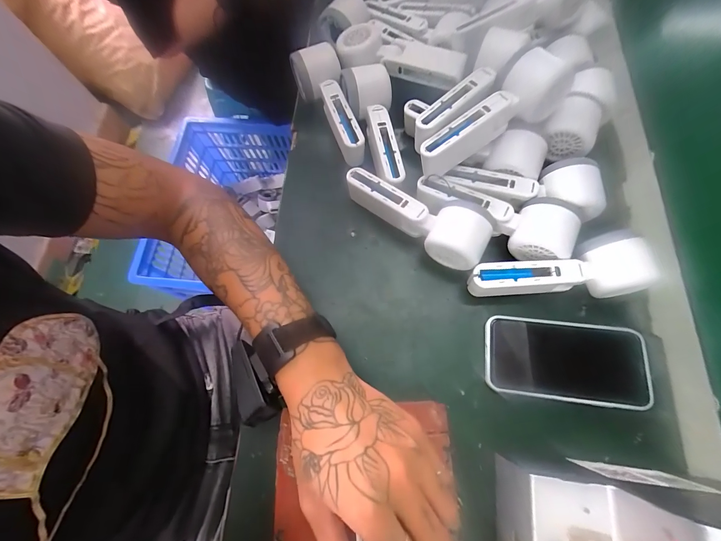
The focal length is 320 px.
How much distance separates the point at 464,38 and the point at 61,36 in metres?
1.587

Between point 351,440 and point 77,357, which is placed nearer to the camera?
point 351,440

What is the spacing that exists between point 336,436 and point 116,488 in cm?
25.7

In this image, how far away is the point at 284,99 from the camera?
0.780m

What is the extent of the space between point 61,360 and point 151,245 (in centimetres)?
58.1

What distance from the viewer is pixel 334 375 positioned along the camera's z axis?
25.7cm

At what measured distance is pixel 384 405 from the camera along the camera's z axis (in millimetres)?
248

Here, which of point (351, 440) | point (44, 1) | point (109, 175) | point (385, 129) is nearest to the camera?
point (351, 440)

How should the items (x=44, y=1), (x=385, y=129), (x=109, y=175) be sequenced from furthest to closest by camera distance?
(x=44, y=1)
(x=385, y=129)
(x=109, y=175)

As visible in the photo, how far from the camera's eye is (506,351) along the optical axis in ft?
1.075

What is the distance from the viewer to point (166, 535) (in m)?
0.373

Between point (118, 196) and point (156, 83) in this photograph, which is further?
point (156, 83)

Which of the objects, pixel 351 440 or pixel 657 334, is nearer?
pixel 351 440

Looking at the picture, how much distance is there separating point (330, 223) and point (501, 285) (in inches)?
8.12

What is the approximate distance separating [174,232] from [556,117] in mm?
402

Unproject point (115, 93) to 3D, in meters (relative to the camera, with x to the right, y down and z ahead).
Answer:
(-0.957, -0.694, 1.266)

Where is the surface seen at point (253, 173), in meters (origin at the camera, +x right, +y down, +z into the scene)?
(-0.342, -0.310, 1.034)

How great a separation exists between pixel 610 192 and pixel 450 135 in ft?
0.682

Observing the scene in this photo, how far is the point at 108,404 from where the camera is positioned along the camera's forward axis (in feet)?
0.971

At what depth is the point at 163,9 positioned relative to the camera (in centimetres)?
50.8

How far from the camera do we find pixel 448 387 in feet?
1.066

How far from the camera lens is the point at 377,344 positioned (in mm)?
342

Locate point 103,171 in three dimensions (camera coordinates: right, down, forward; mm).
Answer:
(-203, -79, 256)
